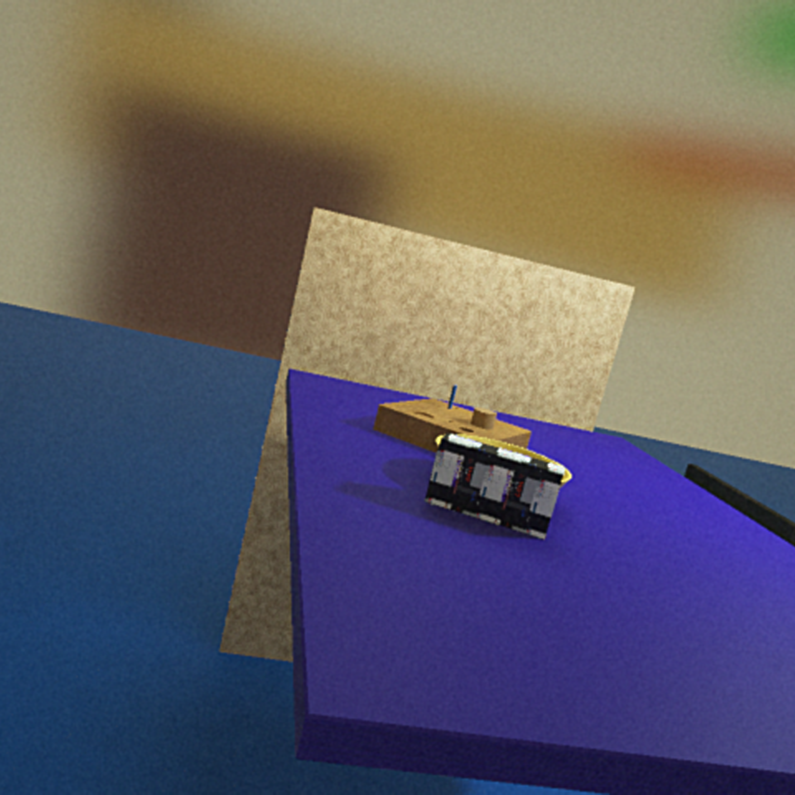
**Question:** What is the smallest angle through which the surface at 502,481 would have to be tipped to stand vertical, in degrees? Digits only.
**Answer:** 0

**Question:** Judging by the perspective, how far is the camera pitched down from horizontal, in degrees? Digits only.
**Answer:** 10

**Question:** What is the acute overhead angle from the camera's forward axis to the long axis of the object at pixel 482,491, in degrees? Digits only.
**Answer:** 77

